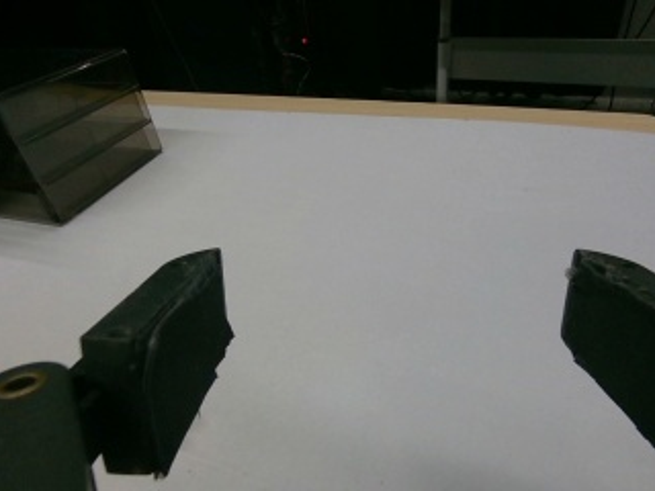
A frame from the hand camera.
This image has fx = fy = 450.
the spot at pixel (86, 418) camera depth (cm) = 6.4
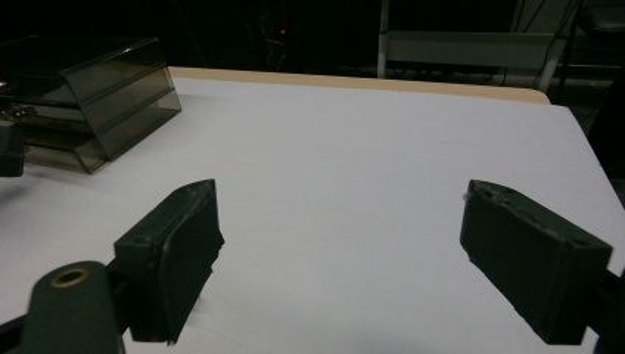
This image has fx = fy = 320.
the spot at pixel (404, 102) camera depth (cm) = 41.8
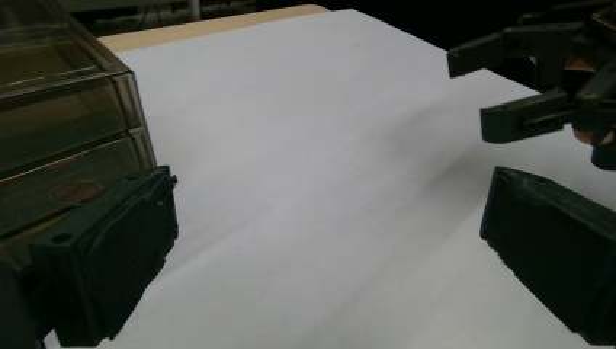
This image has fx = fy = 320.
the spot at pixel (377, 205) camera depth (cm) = 25.0
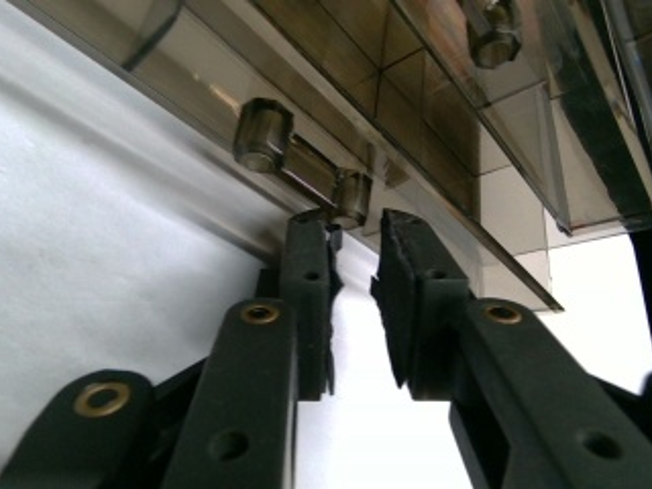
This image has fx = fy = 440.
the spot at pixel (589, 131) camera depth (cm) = 11.8
